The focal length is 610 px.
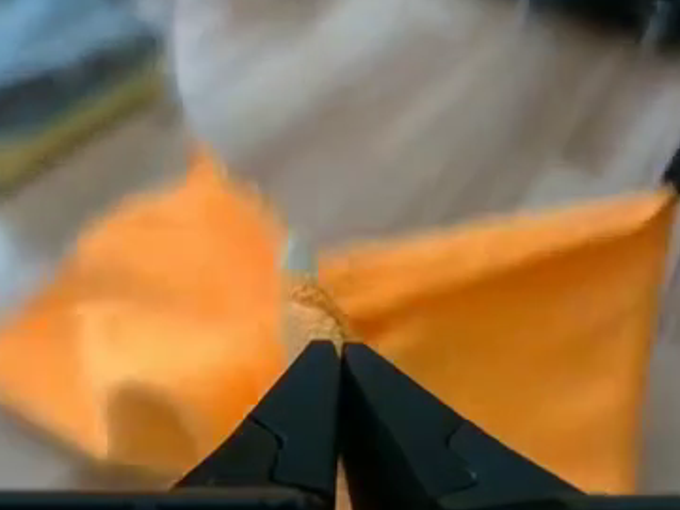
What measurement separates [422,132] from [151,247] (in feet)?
0.690

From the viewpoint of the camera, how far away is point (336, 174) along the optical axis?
15.54 inches

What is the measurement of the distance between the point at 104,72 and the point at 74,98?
26 millimetres

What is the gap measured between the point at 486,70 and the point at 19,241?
0.359 metres

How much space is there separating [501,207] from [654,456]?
16.2cm

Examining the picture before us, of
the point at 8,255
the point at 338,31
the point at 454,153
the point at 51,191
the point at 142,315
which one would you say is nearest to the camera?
the point at 142,315

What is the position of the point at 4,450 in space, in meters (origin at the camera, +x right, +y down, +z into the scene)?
(-0.149, 0.087, 0.257)

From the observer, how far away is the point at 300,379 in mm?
85

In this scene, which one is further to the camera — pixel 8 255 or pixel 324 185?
pixel 324 185

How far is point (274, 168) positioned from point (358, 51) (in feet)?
0.521

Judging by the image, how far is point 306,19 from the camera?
526mm

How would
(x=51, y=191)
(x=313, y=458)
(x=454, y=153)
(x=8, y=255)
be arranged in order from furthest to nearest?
(x=454, y=153) > (x=51, y=191) > (x=8, y=255) > (x=313, y=458)

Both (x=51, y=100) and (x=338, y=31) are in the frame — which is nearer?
(x=51, y=100)

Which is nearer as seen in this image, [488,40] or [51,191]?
[51,191]

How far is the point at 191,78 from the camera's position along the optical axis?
45.8 cm

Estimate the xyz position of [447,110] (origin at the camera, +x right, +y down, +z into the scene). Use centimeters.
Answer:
(7.6, -10.4, 44.8)

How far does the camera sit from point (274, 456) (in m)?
0.064

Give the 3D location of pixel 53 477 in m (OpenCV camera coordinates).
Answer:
(-0.124, 0.096, 0.252)

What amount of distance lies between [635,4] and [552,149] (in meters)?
0.190

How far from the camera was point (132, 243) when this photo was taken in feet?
1.025

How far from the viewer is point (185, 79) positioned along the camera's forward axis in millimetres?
456

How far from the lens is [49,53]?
369 millimetres

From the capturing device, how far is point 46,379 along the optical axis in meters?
0.272
